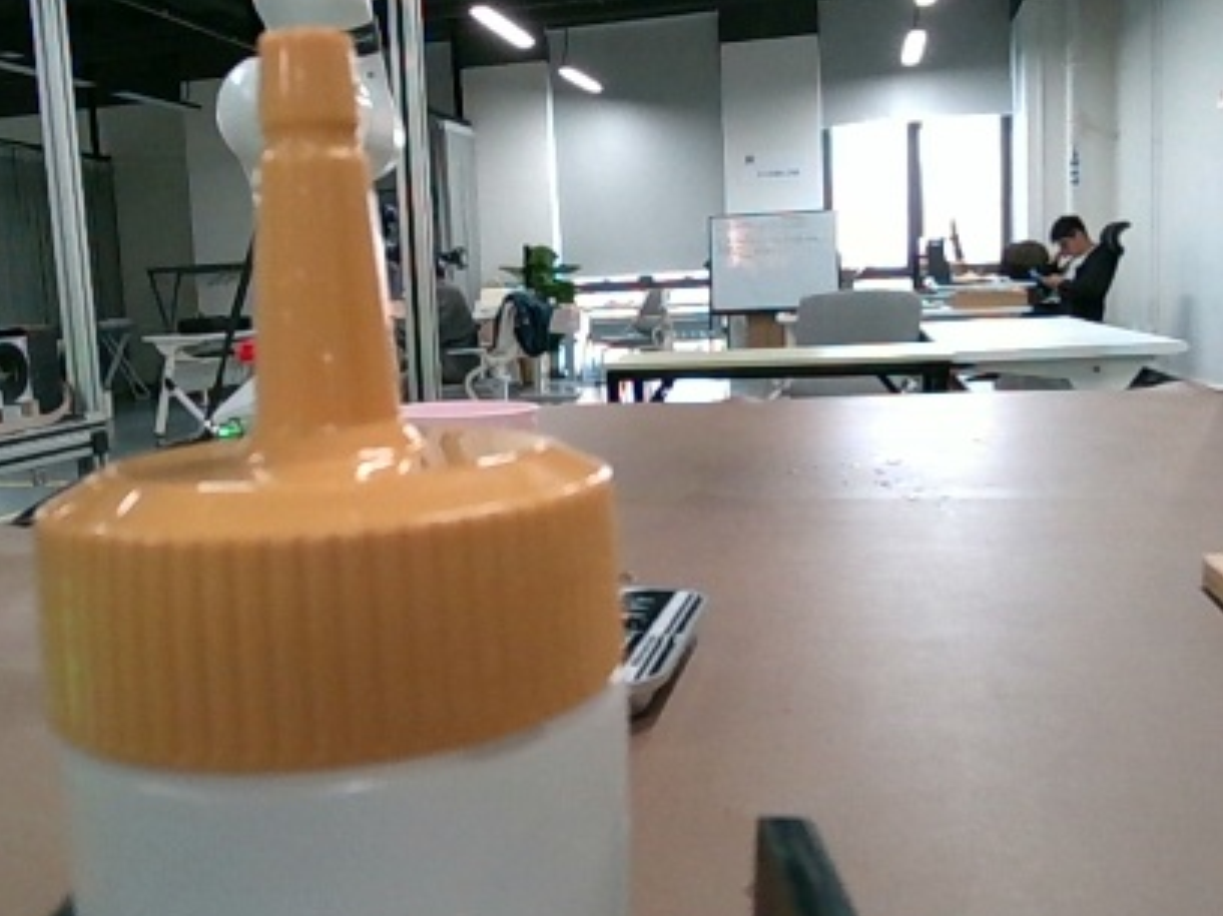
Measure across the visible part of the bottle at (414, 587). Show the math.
Actual size: about 4.8 cm
Endpoints: (41, 604), (617, 578)
Size in the image = sqrt((617 - 41)^2 + (604 - 578)^2) = 577 px
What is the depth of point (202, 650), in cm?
8.6
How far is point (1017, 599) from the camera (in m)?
0.622
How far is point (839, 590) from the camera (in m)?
0.658
